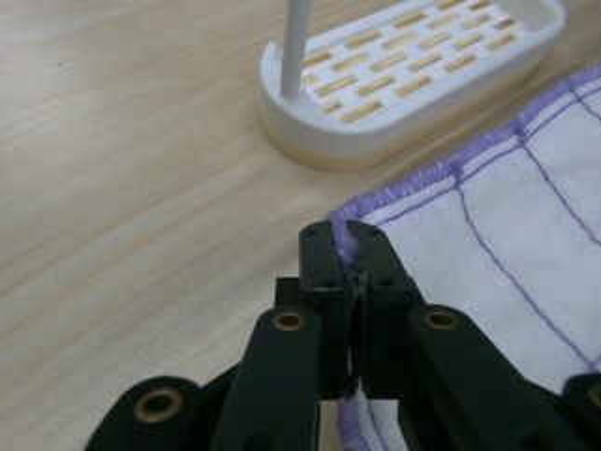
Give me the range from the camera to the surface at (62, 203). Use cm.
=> 15.6 cm.
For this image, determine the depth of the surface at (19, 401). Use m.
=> 0.123 m.
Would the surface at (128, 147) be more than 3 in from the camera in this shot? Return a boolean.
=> True
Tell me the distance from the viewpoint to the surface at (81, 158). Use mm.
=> 166 mm.
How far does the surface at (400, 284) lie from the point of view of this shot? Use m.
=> 0.079 m.
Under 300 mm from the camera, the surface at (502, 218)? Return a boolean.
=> True
